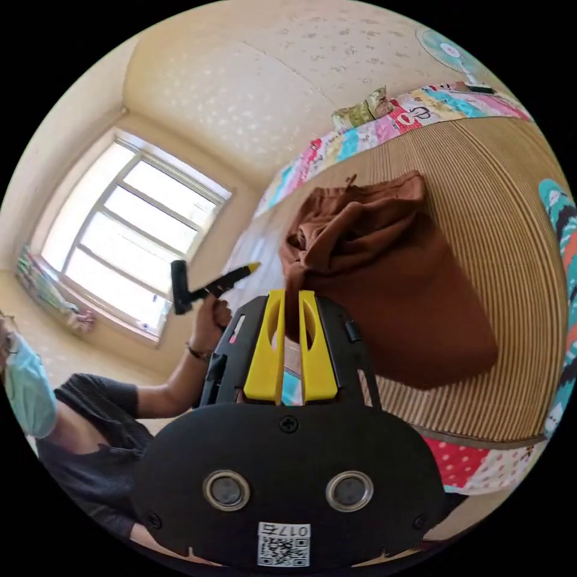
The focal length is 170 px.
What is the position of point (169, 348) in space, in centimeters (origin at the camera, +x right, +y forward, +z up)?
(-128.0, 150.4, -60.2)

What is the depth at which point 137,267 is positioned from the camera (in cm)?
133.0

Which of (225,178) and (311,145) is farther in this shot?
(225,178)

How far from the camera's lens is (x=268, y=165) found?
1.469 metres

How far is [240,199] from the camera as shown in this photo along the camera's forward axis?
1.754m

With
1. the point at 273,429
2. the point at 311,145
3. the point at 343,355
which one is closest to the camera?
the point at 273,429

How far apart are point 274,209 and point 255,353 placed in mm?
1039

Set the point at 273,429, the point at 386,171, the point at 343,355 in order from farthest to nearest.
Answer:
the point at 386,171
the point at 343,355
the point at 273,429

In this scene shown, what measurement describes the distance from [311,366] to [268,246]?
745mm

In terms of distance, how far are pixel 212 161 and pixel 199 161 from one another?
15.4 centimetres

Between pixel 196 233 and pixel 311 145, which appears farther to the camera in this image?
pixel 196 233

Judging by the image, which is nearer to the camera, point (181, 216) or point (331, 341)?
point (331, 341)

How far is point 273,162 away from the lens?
1409 millimetres

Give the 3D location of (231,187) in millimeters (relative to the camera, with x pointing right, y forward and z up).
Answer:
(-664, 1684, 1229)

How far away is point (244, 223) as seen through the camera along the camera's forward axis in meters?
1.799

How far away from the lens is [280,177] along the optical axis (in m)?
1.312

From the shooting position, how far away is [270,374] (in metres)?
0.065

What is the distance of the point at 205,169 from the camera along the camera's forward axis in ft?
4.881

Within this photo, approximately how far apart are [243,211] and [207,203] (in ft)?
1.678

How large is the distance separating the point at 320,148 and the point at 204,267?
1.479 meters

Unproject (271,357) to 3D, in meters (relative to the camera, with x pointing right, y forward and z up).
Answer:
(-0.007, 0.072, -0.029)

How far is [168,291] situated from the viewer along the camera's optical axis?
5.067ft

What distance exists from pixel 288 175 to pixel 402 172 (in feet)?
3.386
